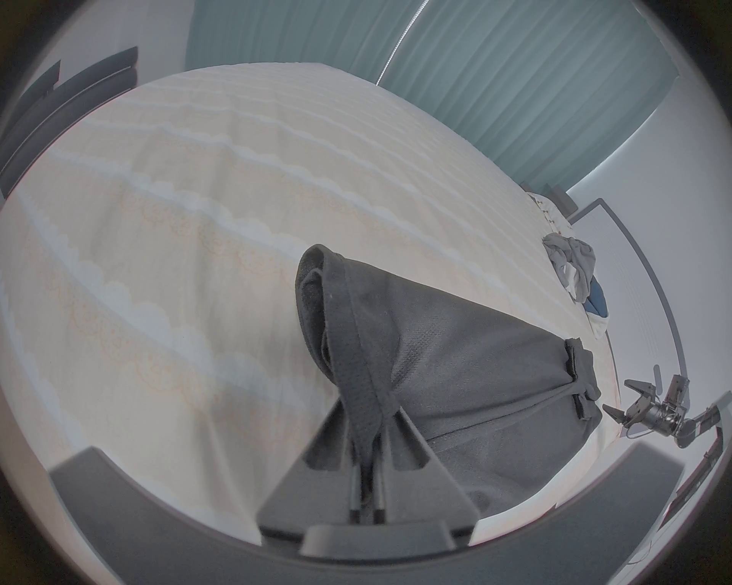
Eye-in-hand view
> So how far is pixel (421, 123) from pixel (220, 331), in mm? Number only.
747
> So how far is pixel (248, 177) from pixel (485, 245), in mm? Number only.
279
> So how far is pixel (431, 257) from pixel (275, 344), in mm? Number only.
145
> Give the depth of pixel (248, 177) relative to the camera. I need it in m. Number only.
0.128
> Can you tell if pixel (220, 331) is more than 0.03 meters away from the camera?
Yes.
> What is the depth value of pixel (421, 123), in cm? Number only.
50.1
